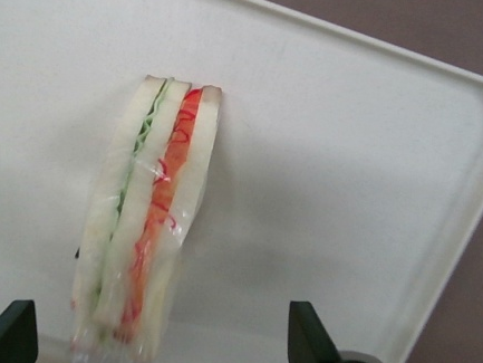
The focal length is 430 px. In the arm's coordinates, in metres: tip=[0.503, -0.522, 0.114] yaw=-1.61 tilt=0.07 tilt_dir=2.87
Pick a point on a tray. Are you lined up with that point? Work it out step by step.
Tray: pixel (6, 35)
Where the gripper would land: (170, 276)
Offset right in the image ≈ -0.097 m
Offset up in the image ≈ 0.107 m
Image right, in the arm's axes = (cos(yaw), sin(yaw)) = (cos(-1.61), sin(-1.61)) = (-0.039, -0.999)
Image up, in the arm's axes = (-sin(yaw), cos(yaw)) = (0.999, -0.039)
Move = offset right · image right + offset up · image up = -0.097 · (-0.039, -0.999) + 0.107 · (0.999, -0.039) = (0.111, 0.093) m
New position = tip + move = (0.503, -0.522) + (0.111, 0.093) = (0.614, -0.429) m
Length of the move = √(0.111² + 0.093²) = 0.145 m
Lined up (within 0.02 m)? 0.145 ≥ 0.02, so no
